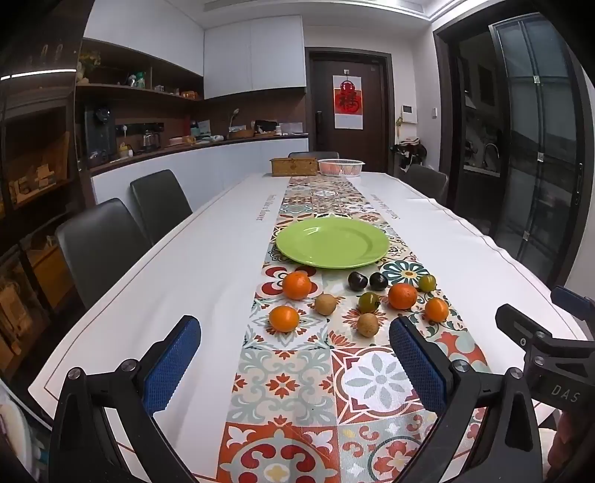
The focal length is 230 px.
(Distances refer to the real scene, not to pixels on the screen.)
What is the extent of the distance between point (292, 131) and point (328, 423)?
2455mm

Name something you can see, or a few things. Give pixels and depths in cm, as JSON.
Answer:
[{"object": "white basket", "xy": [341, 167], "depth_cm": 117.6}, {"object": "patterned runner", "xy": [286, 390], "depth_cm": 19.2}, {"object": "wooden box", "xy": [294, 165], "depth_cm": 120.3}]

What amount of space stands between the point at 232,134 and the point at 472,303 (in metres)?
2.42

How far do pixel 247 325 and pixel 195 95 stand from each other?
245.0 centimetres

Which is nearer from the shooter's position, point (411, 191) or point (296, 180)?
point (411, 191)

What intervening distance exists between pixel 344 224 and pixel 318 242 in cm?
9.4

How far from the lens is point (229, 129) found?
2146mm

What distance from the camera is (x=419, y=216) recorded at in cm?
61.3

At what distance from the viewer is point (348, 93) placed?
2.12 metres

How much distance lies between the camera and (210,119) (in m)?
2.11

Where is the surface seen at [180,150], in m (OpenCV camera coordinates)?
(-0.808, -0.720, 1.354)

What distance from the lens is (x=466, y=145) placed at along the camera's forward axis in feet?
5.58

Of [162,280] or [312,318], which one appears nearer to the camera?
[312,318]

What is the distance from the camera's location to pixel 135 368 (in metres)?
0.06

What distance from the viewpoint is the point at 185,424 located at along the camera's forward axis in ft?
0.49

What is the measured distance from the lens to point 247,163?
209.1 cm

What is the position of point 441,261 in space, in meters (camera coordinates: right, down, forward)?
(0.288, 0.017, 0.383)

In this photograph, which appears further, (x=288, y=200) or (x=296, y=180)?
(x=296, y=180)
